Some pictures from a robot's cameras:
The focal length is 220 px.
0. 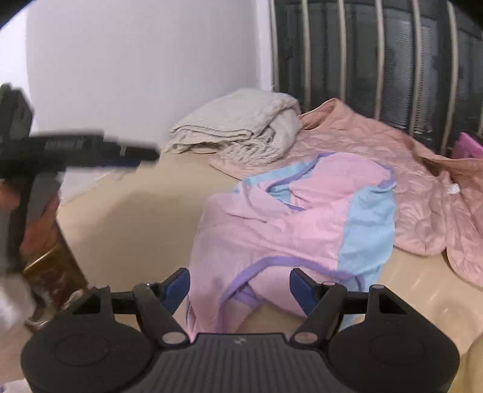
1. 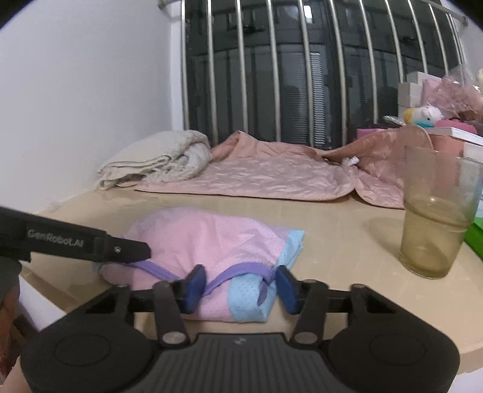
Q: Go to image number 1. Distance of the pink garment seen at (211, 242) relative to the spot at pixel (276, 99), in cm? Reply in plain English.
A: The Euclidean distance from the spot at pixel (276, 99) to the pink garment seen at (211, 242) measures 78.0 centimeters.
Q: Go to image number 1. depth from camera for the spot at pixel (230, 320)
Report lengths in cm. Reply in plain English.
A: Seen from the camera, the spot at pixel (230, 320) lies at a depth of 11.7 centimeters.
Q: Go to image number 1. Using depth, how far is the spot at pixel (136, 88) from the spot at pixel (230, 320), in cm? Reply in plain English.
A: The 3D distance between the spot at pixel (136, 88) and the spot at pixel (230, 320) comes to 92.8 centimeters.
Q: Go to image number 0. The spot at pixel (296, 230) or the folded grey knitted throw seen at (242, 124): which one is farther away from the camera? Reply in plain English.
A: Between the spot at pixel (296, 230) and the folded grey knitted throw seen at (242, 124), the object deeper in the scene is the folded grey knitted throw seen at (242, 124).
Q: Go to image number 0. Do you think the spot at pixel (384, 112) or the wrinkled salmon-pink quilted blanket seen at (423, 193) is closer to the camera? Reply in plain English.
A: Depth-wise, of the spot at pixel (384, 112) and the wrinkled salmon-pink quilted blanket seen at (423, 193), the nearer is the wrinkled salmon-pink quilted blanket seen at (423, 193).
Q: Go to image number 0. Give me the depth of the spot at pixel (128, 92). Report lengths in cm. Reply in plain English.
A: The spot at pixel (128, 92) lies at roughly 46.9 centimeters from the camera.
